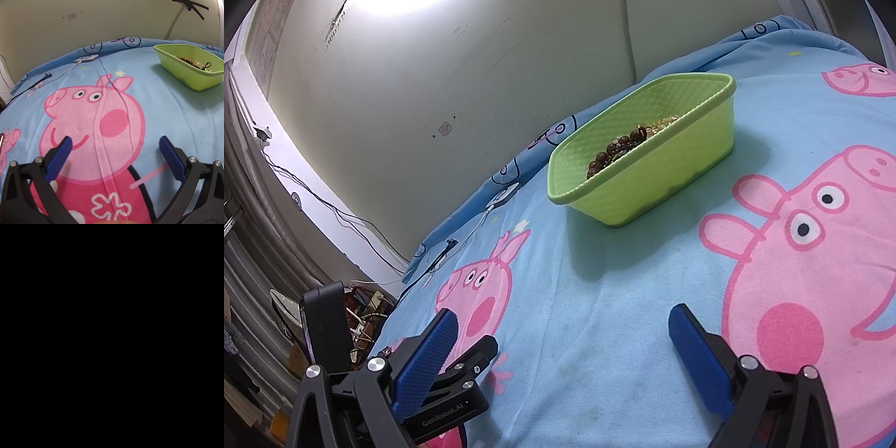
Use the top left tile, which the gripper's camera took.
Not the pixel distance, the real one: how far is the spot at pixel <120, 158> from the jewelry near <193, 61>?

28.8 cm

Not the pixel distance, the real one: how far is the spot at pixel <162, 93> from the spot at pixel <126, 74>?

10.1 cm

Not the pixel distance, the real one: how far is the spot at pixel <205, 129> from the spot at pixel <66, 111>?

23.6 cm

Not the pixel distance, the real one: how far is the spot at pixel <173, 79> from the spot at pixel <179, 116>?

10.3 cm

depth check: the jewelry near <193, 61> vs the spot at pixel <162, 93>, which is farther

the jewelry near <193, 61>

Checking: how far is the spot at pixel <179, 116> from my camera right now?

13.2 cm

